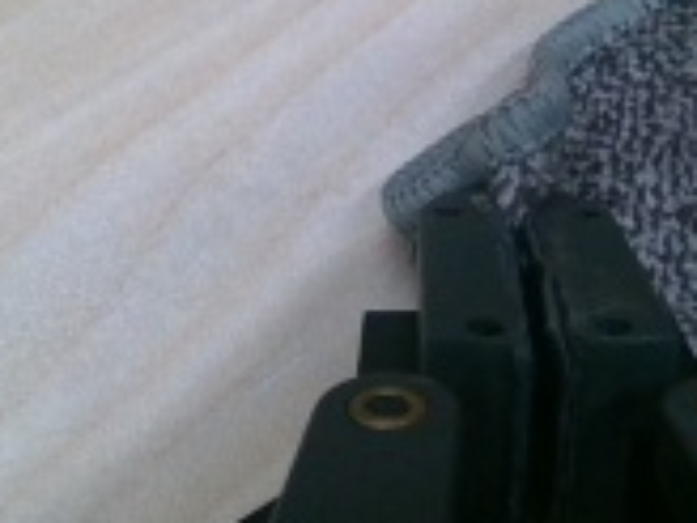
[request] What distance separates the spot at <567, 329> from the camera? In meters, please.
[reply] 0.076 m.
[request] The spot at <231, 146> or the spot at <546, 508>, farther from camera?
[reply] The spot at <231, 146>.
[request] Quick sanity check: the spot at <121, 36> more than 0.3 m out from the camera?
[reply] No.
[request] Can you tell how far the spot at <150, 508> is from the camera? In meters, please.
[reply] 0.110 m.
